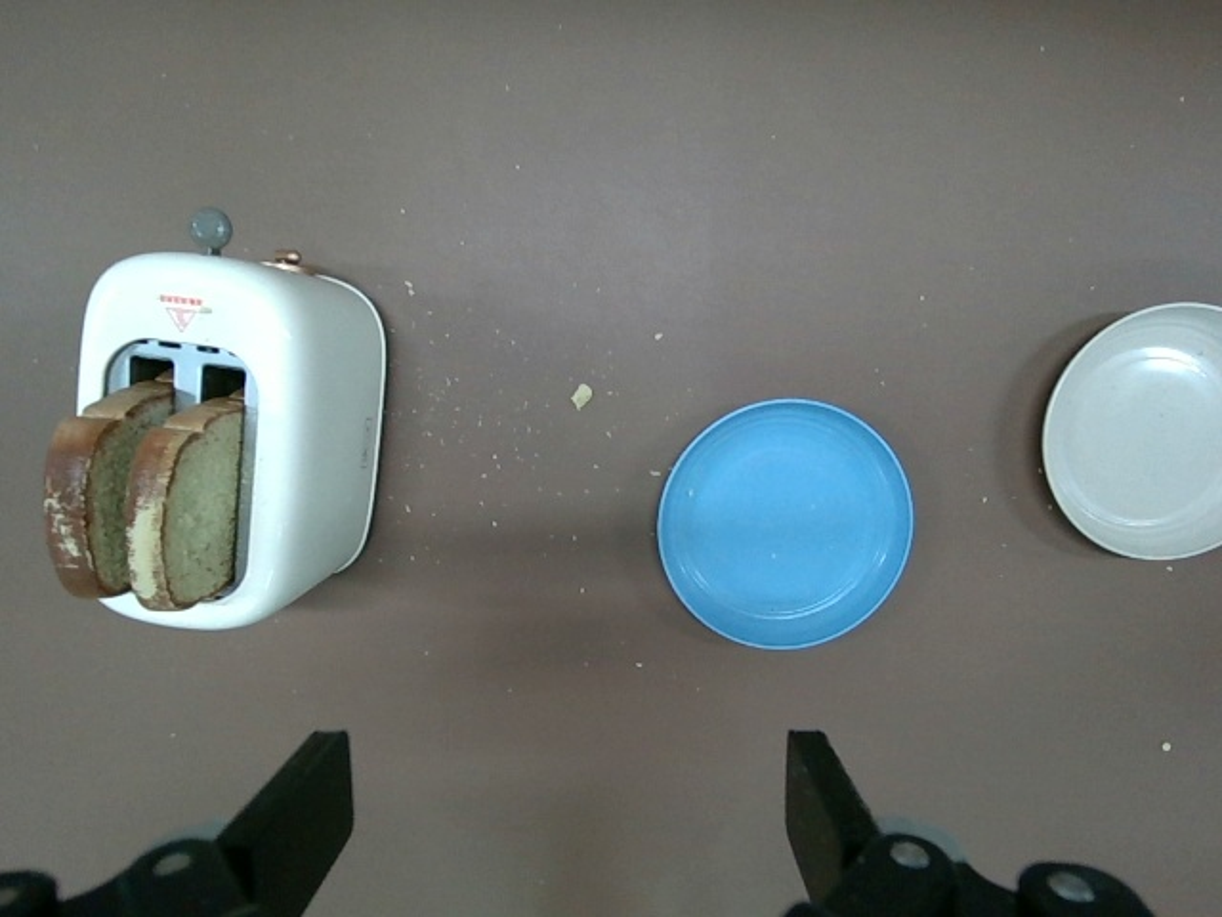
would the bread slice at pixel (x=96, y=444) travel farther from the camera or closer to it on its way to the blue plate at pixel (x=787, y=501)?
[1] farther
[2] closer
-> [1]
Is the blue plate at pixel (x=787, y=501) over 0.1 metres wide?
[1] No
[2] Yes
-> [2]
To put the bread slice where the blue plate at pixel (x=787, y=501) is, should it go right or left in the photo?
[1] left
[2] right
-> [2]
